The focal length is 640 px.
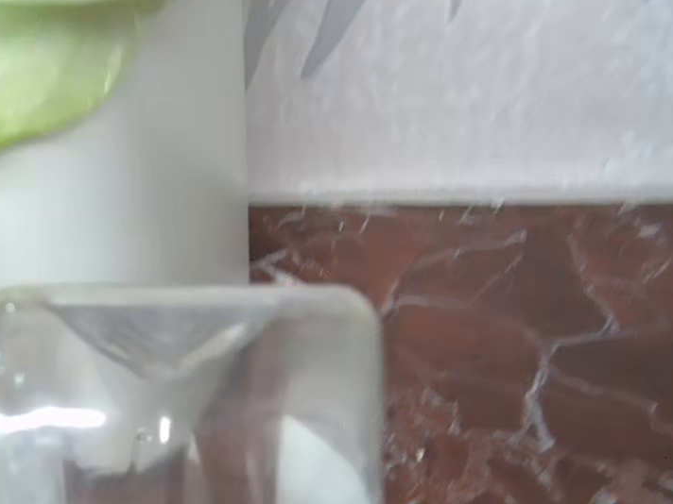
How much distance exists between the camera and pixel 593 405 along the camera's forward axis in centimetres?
43.7

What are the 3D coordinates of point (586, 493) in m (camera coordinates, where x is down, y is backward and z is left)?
(0.128, -0.392, -0.132)

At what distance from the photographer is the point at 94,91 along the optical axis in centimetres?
21.1

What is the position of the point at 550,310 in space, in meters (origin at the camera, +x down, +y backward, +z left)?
(0.041, -0.496, -0.139)

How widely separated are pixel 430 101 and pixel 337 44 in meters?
0.090

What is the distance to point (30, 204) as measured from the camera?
22.5 centimetres

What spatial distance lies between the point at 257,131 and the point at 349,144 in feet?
0.270

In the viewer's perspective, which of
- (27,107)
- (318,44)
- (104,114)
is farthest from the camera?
(318,44)

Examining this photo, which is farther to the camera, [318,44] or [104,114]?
[318,44]

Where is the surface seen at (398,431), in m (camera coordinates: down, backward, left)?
(0.106, -0.415, -0.035)

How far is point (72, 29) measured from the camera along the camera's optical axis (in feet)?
0.634

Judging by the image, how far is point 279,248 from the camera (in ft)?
1.781

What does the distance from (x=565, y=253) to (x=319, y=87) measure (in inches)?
8.96

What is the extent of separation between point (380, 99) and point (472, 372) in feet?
0.787

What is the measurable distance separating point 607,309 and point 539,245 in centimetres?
7.0

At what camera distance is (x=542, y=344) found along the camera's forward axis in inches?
18.58

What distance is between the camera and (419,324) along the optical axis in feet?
1.585

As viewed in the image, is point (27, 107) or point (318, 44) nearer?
point (27, 107)

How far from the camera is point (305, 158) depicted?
2.019 ft

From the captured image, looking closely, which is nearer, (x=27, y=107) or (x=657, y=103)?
(x=27, y=107)

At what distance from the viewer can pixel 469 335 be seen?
476 millimetres

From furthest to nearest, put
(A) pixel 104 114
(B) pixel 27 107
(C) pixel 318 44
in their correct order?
(C) pixel 318 44 → (A) pixel 104 114 → (B) pixel 27 107

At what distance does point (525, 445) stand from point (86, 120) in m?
0.315
